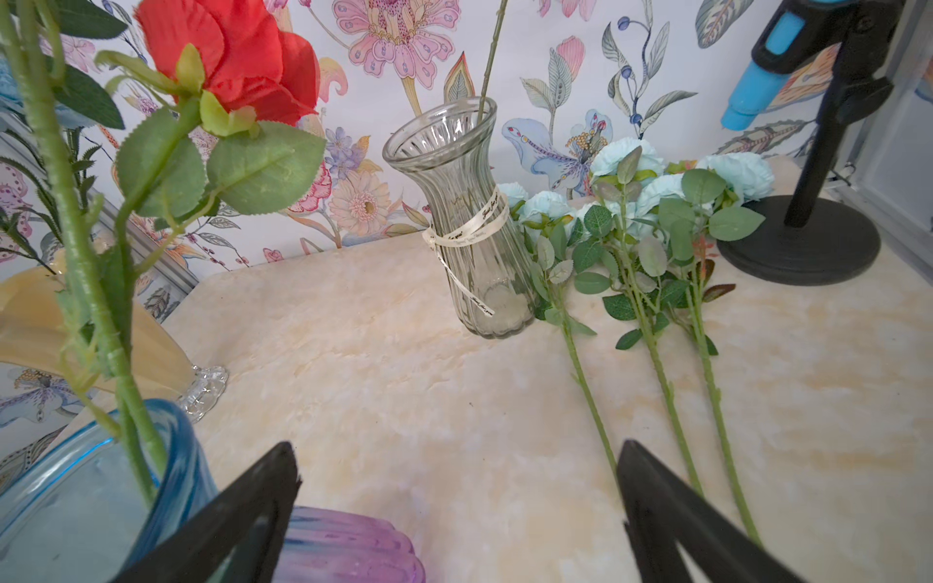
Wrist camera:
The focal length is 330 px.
Is the red rose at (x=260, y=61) on the left-hand side of the gripper?
Yep

I need the vase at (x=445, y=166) at the red rose. Do I move it left or right in the picture?
Left

To end up at the vase, does the red rose have to move farther from the camera or closer to it?
Farther

Tell me whether the red rose needs to go down or up in the image to reach the vase.
Down

